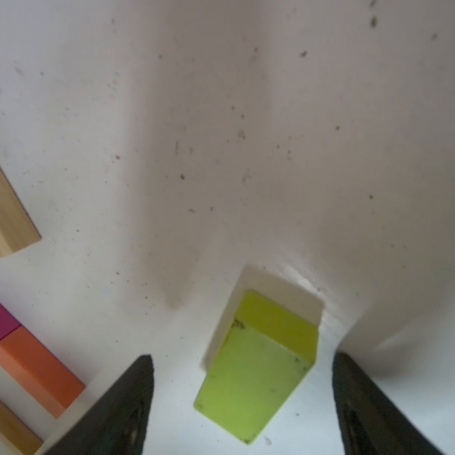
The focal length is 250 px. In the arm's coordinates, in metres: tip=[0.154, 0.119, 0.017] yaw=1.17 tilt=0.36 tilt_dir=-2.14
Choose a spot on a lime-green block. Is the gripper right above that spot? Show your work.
Lime-green block: pixel (256, 370)
Going straight down, the gripper lands at: (241, 369)
Gap right in the image ≈ 0.006 m
Gap up in the image ≈ 0.001 m
Image right, in the arm's axes = (cos(yaw), sin(yaw)) = (cos(1.17), sin(1.17)) = (0.390, 0.921)
Image up, in the arm's axes = (-sin(yaw), cos(yaw)) = (-0.921, 0.390)
Move = gap right * image right + gap up * image up = 0.006 * (0.390, 0.921) + 0.001 * (-0.921, 0.390) = (0.001, 0.006) m
New position = tip + move = (0.154, 0.119) + (0.001, 0.006) = (0.155, 0.125) m
Length of the move = sqrt(0.001^2 + 0.006^2) = 0.006 m
Lined up (within 0.02 m)? 0.006 < 0.02, so yes
